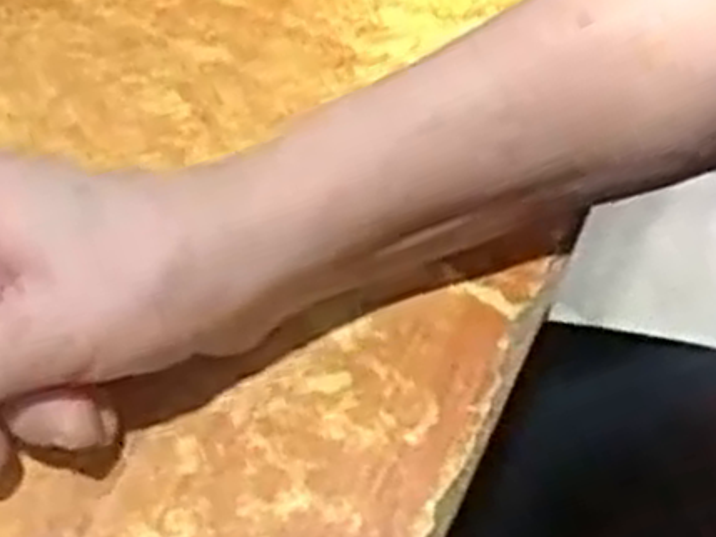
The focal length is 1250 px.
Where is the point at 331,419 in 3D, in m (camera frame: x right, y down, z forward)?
(-0.008, 0.044, 0.369)

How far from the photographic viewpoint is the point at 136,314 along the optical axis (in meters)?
0.32

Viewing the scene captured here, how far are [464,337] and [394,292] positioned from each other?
25 mm

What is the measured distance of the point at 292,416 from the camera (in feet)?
1.21

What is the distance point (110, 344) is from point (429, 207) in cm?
9.3

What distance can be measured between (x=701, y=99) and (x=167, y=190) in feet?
0.47

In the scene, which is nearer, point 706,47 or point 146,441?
point 706,47

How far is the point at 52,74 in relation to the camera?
0.43 m

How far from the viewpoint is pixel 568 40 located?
1.095ft

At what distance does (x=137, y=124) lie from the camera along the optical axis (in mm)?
419

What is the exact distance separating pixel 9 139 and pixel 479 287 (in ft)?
0.54

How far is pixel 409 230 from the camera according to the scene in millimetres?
344

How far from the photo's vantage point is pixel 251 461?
0.36 m

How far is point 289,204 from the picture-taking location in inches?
13.01

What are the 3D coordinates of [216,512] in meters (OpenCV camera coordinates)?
(-0.040, 0.069, 0.356)

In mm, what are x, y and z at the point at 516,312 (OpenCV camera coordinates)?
(48, 13, 386)

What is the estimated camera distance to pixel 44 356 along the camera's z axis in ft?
1.03

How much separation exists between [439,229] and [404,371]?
5.1cm

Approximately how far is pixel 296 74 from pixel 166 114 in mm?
47
